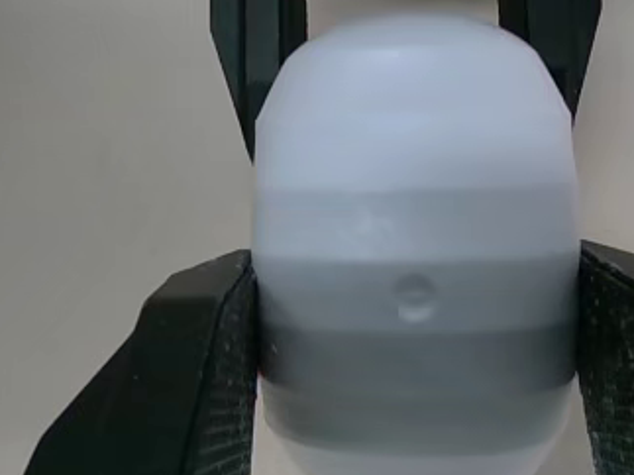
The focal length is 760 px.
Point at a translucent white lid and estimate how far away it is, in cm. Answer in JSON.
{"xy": [415, 193], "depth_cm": 8.6}
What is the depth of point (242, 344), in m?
0.09
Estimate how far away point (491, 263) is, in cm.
8.6
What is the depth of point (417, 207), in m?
0.09
